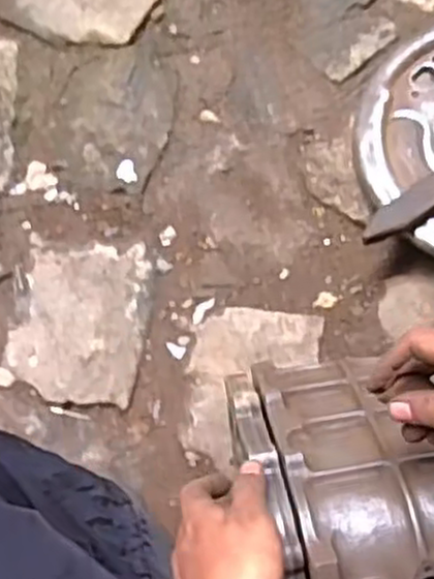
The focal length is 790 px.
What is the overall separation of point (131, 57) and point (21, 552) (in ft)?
1.97

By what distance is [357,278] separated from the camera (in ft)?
2.68

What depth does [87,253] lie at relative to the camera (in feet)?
2.73

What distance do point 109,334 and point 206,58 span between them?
323 millimetres

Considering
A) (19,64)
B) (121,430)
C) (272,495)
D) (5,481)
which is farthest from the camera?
(19,64)

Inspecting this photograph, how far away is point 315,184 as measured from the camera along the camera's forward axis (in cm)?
83.5

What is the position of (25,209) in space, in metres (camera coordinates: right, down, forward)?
(-0.204, -0.085, 0.853)

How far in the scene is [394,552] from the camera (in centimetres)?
50.7

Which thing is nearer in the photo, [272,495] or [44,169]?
[272,495]

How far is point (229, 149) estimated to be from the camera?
33.57 inches

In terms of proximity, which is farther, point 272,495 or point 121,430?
point 121,430

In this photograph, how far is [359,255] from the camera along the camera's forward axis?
32.42 inches

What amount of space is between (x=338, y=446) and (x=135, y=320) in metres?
0.31

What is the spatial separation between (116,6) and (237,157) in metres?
0.22

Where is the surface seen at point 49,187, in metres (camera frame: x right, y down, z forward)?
(-0.179, -0.108, 0.856)

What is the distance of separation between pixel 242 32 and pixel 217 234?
233mm

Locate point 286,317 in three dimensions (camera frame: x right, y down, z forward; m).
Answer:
(0.072, 0.029, 0.810)

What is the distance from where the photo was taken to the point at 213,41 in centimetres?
88.0

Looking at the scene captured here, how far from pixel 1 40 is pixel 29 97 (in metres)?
0.07

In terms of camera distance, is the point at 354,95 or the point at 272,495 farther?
the point at 354,95

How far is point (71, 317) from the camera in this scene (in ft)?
2.65

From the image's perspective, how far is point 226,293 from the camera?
0.82 m

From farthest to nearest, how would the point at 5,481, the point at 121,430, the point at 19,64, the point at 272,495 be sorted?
the point at 19,64 > the point at 121,430 > the point at 272,495 > the point at 5,481
